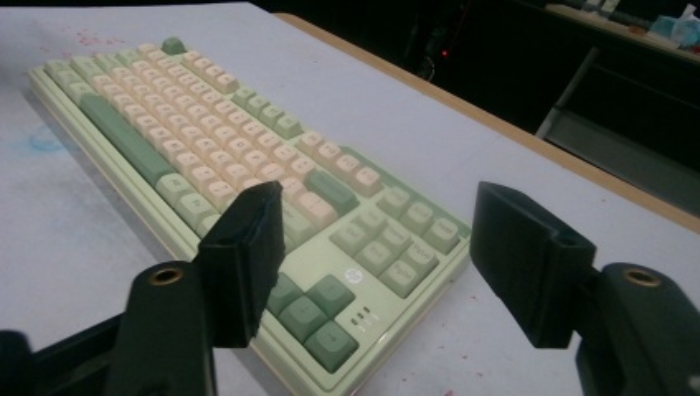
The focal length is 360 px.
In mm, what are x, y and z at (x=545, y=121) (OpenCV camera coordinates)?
(843, -329, 1532)

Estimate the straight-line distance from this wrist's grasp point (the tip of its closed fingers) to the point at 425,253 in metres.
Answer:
0.110

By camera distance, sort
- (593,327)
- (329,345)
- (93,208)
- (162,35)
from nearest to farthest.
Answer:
(593,327), (329,345), (93,208), (162,35)

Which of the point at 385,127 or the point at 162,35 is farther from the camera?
the point at 162,35

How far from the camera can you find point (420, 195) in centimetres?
26.3

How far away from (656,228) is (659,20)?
0.980 metres

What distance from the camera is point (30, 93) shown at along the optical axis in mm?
311

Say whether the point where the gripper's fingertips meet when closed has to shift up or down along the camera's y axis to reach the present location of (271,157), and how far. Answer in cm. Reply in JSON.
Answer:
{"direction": "up", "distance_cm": 3.6}

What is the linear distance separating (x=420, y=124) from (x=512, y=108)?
1.487 meters

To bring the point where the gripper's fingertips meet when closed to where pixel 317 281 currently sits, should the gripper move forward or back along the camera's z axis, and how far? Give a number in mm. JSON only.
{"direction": "forward", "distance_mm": 84}

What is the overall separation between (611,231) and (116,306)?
0.402m

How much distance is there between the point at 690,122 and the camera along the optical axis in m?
1.288

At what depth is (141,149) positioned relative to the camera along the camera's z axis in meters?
0.243

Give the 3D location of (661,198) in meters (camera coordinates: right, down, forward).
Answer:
(1.240, 0.004, 1.415)

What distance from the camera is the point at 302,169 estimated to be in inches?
9.91

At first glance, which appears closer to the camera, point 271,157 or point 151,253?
point 151,253

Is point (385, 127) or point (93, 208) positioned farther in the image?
point (385, 127)

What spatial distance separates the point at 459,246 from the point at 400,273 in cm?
5.3

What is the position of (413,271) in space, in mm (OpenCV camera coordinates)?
(37, 42, 205)

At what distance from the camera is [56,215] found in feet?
0.726

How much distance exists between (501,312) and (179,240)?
207 millimetres

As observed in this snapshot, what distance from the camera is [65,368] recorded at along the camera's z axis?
0.060 meters

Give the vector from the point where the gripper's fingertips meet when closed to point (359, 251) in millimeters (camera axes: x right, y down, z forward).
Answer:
(-3, 26, 103)

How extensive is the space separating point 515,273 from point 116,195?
255 millimetres

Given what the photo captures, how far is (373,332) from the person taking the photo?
0.592 feet

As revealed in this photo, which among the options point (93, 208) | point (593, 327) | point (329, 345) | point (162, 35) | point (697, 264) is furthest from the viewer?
point (162, 35)

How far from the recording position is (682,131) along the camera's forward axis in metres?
1.310
